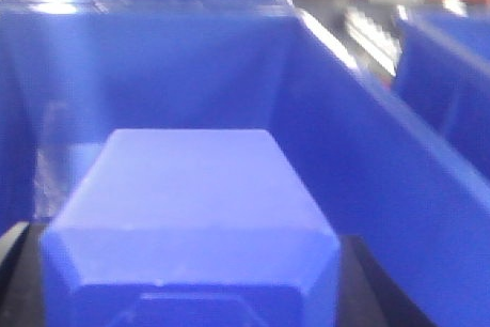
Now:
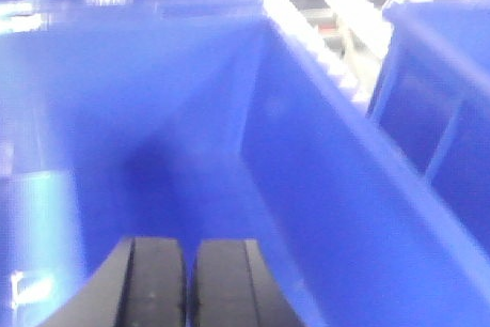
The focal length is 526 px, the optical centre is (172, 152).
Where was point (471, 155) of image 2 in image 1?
[472, 131]
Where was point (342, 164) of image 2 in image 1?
[358, 123]
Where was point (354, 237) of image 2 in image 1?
[367, 184]
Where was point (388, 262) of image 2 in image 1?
[395, 196]
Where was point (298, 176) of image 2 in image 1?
[319, 145]
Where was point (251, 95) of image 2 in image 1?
[279, 84]
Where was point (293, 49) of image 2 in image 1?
[318, 37]
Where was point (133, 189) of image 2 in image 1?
hidden
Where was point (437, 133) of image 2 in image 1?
[443, 116]
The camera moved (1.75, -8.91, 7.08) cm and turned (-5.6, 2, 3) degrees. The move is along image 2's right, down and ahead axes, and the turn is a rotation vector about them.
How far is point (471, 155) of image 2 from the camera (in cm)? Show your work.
Same point in image 1: (472, 131)
Lens distortion: small
Without the rotation = (472, 131) rotated by (5.6, -2, -3) degrees = (448, 65)
Parallax in y = 65 - 155 = -90 px
Pixels from centre = 65 - 152 = -87 px
Depth = (focal length * move down - pixels from centre * move ahead) / parallax = (526 * (-8.91) - (-87) * 7.08) / (-90) = (-4686.66 - (-615.96)) / (-90) = -4070.7 / (-90) = 45.2 cm
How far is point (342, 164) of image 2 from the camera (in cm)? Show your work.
Same point in image 1: (358, 123)
Lens distortion: small
Without the rotation = (358, 123) rotated by (5.6, -2, -3) degrees = (336, 62)
Parallax in y = 62 - 164 = -102 px
Pixels from centre = 62 - 152 = -90 px
Depth = (focal length * move down - pixels from centre * move ahead) / parallax = (526 * (-8.91) - (-90) * 7.08) / (-102) = (-4686.66 - (-637.2)) / (-102) = -4049.46 / (-102) = 39.7 cm
